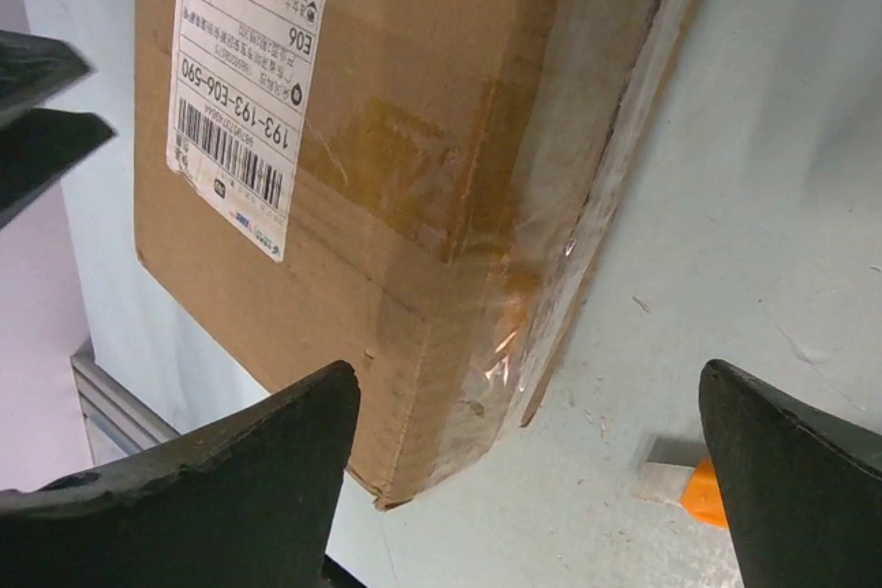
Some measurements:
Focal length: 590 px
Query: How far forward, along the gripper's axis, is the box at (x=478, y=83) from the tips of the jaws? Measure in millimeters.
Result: Roughly 33 millimeters ahead of the tips.
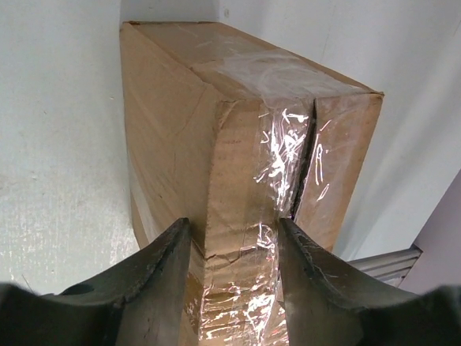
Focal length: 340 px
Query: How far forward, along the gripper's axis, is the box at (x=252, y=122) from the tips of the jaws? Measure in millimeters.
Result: Roughly 8 millimeters ahead of the tips.
